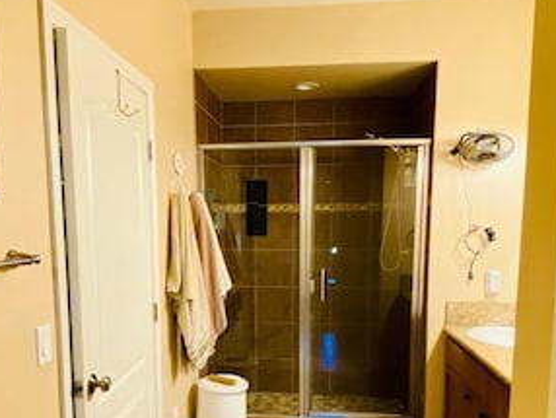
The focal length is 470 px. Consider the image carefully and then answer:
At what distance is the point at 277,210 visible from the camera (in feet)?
12.5

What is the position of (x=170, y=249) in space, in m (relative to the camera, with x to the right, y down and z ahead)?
(-0.59, 0.24, 2.55)

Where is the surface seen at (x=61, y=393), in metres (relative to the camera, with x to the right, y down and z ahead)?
(-0.68, 0.59, 1.38)

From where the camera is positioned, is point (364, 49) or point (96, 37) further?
point (364, 49)

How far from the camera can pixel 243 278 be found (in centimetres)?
381

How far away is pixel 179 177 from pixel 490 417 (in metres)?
2.04

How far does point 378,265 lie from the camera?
3692 millimetres

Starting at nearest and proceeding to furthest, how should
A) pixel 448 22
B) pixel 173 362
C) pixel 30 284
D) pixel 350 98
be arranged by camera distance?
pixel 30 284
pixel 173 362
pixel 448 22
pixel 350 98

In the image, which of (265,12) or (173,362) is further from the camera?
(265,12)

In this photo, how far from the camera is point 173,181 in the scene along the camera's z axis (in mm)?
2703

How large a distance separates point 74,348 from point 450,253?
231 cm

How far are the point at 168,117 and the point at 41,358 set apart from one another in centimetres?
161

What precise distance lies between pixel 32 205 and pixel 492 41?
2.77m

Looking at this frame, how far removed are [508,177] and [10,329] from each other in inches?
110

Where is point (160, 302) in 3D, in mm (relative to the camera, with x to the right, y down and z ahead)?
(-618, 504, 2390)

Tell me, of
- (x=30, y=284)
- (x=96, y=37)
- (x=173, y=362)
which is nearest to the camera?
(x=30, y=284)

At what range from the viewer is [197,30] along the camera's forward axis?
318 cm

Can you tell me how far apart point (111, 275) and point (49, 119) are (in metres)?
0.62

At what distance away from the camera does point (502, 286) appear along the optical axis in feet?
9.72

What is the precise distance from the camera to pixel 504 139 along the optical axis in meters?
2.97

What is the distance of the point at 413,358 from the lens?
3042 mm

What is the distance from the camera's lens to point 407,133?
3807 millimetres

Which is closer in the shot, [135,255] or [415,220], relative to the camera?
[135,255]
